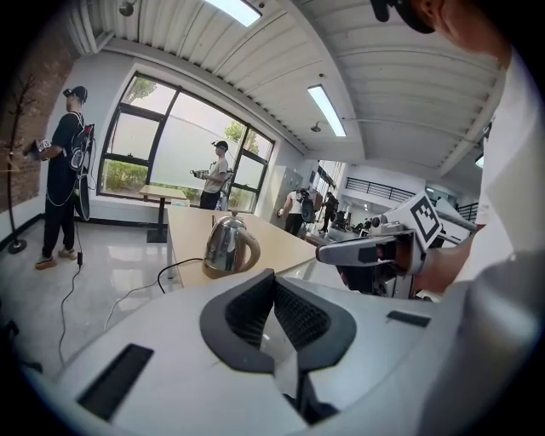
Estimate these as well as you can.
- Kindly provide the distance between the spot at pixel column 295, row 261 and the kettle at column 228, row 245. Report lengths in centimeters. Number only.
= 43.0
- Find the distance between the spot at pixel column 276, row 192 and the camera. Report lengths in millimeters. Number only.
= 3152
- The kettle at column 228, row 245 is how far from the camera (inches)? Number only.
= 15.7
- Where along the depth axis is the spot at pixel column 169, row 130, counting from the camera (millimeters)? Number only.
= 1648
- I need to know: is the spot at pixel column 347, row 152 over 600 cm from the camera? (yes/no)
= No.
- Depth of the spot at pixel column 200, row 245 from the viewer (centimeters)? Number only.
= 54.9
